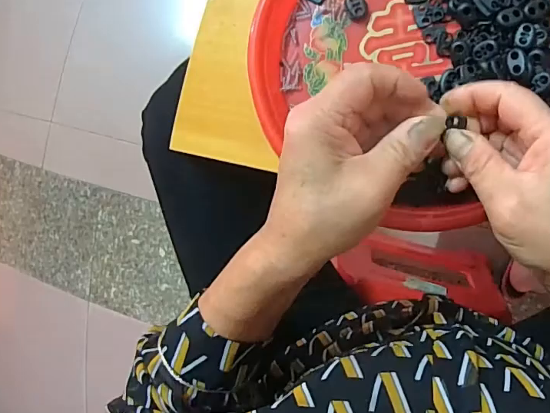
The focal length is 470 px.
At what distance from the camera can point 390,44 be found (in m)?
0.32

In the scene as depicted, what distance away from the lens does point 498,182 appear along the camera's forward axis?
0.21 metres

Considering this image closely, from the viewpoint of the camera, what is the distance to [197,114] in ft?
1.18

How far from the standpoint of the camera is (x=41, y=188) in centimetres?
100.6

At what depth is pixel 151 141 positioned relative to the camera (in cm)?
42.3

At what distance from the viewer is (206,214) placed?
1.378 ft

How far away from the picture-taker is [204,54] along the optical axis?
356 millimetres

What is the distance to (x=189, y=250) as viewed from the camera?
1.425 feet

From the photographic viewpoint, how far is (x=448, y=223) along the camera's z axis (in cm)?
29.7
